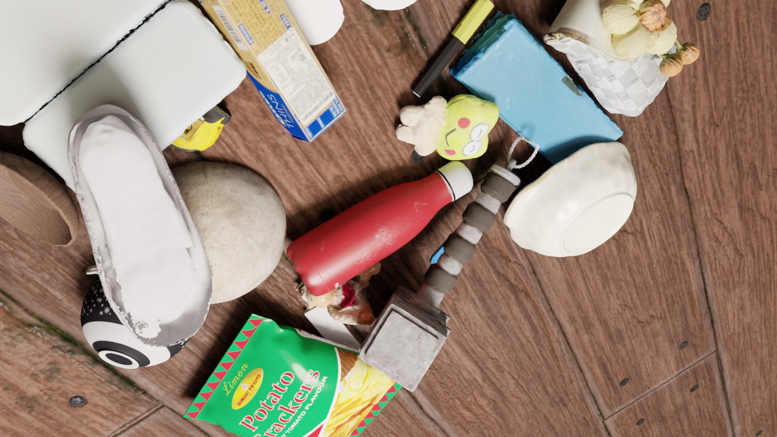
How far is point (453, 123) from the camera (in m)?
0.619
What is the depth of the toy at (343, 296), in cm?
70.9
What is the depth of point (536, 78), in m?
0.645
